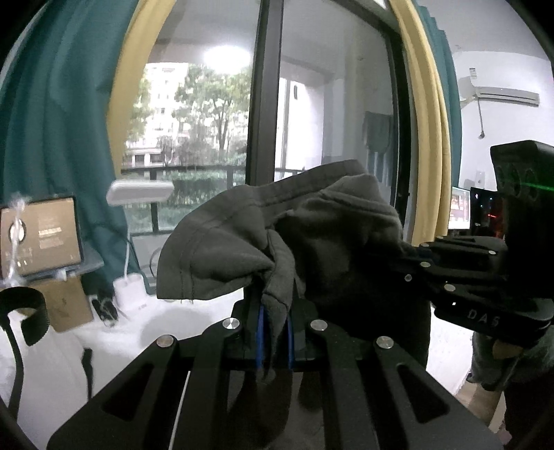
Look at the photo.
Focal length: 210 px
Q1. distance from camera to the point at (332, 303)? Round it.
A1. 5 inches.

Q2. I want to know how far the point at (114, 335) is from the camera. Round it.
A2. 12 inches.

Q3. camera to the point at (413, 220) longer than camera to the point at (139, 130)? (yes/no)
A3. Yes.

